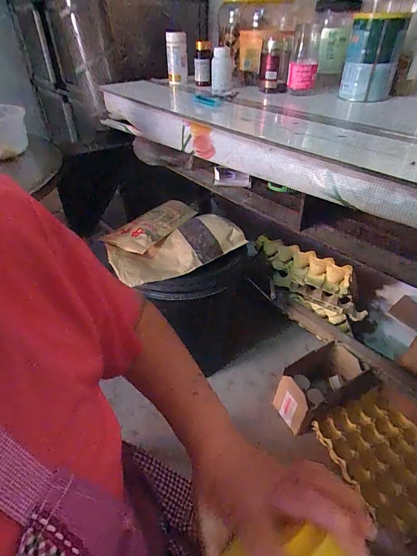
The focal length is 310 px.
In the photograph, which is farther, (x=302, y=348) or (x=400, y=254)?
(x=302, y=348)

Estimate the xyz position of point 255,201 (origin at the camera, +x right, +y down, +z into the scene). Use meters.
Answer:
(0.098, -0.158, 0.642)

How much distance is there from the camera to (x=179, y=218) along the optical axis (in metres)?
0.851

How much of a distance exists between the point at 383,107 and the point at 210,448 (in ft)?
2.397

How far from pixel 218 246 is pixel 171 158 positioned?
0.239m

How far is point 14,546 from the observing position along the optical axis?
0.153m

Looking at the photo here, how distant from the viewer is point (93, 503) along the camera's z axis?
0.642 ft

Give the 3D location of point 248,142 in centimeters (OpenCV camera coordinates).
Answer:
(6.3, -21.2, 48.6)

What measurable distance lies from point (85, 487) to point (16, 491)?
47mm

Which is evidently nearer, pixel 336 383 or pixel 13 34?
pixel 336 383

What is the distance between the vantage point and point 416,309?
89.3 centimetres

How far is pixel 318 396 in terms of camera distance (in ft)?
2.873

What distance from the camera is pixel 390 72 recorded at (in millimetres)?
591

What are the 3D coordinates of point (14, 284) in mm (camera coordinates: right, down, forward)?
(-116, 4, 186)

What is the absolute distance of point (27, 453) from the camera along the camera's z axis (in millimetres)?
168

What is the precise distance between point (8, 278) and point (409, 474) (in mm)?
952

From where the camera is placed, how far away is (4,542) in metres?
0.151

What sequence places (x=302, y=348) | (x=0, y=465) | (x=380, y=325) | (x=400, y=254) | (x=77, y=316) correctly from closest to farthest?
1. (x=0, y=465)
2. (x=77, y=316)
3. (x=400, y=254)
4. (x=380, y=325)
5. (x=302, y=348)

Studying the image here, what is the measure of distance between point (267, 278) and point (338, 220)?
1.259 ft

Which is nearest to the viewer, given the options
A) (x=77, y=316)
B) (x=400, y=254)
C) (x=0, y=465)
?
(x=0, y=465)

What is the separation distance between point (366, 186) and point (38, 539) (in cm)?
43.4

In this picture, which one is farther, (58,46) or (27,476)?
(58,46)

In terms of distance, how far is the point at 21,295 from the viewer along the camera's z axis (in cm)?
18.9
